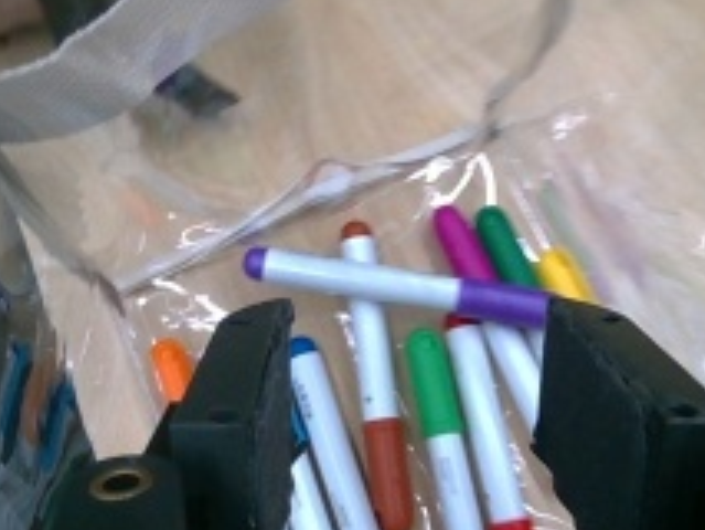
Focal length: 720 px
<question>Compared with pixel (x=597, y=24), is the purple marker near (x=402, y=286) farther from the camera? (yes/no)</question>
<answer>No.</answer>
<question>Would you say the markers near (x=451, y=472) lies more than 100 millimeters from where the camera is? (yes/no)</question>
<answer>Yes.</answer>
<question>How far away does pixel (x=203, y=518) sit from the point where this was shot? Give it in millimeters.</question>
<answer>75 millimeters.</answer>
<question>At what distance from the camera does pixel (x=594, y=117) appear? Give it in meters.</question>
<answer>0.356 meters.</answer>
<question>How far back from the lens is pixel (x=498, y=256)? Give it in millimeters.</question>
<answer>314 millimeters.</answer>
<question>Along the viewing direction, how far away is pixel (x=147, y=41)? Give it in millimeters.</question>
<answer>183 millimeters.</answer>
